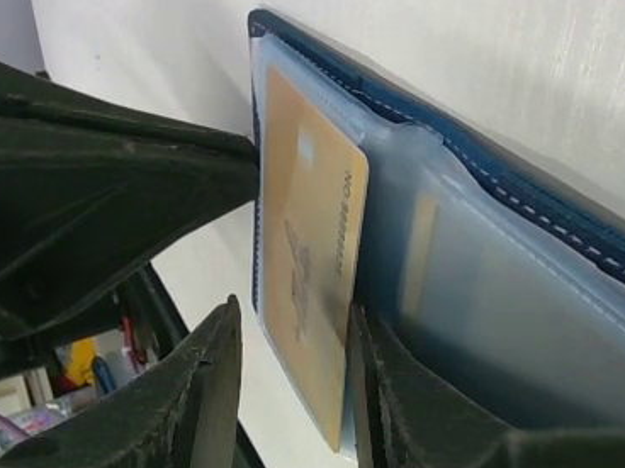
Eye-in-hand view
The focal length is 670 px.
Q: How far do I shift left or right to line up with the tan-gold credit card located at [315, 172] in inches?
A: right 0.2 inches
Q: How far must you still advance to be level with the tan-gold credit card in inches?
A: 0.9 inches
